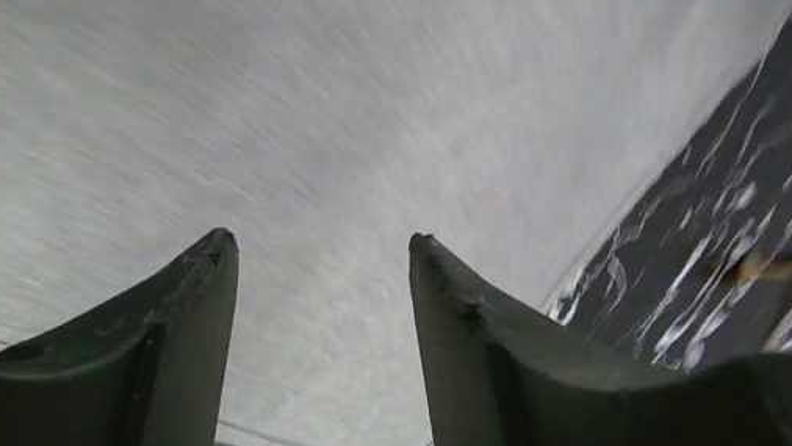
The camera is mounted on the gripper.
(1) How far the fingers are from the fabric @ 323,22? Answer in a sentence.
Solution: The gap is 106 mm.
